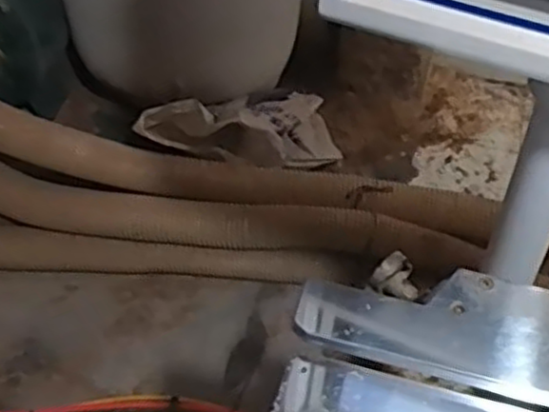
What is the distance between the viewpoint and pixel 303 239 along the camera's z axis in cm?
172.5

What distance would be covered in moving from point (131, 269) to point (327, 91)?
0.773m

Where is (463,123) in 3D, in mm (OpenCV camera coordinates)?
(569, -248, 2166)

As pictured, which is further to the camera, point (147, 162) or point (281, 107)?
point (281, 107)

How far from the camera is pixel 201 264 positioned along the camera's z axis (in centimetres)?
178.1

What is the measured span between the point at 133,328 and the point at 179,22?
28.39 inches

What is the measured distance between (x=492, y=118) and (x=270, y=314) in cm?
94.6

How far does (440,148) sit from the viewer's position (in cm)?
210.7

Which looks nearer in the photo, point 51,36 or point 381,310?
point 381,310

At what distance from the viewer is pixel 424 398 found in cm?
62.2

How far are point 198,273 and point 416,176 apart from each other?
679 mm

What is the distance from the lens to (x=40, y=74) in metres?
1.902

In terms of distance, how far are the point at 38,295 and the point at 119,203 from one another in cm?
32.0

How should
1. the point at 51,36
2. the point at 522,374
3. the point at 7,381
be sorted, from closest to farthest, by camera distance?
the point at 522,374 < the point at 7,381 < the point at 51,36

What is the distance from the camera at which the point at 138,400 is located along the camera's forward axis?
1.620m

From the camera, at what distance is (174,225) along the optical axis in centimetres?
173.2

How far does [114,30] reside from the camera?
1.744m

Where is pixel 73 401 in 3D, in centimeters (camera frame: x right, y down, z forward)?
(-42.4, 41.2, 161.2)

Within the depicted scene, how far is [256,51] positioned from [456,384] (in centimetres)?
138.2

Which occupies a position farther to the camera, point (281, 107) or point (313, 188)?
point (281, 107)

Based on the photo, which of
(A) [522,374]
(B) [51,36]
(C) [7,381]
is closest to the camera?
(A) [522,374]

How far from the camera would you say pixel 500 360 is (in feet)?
2.045

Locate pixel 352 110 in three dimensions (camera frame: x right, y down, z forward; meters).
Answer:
(0.226, -0.275, 2.103)
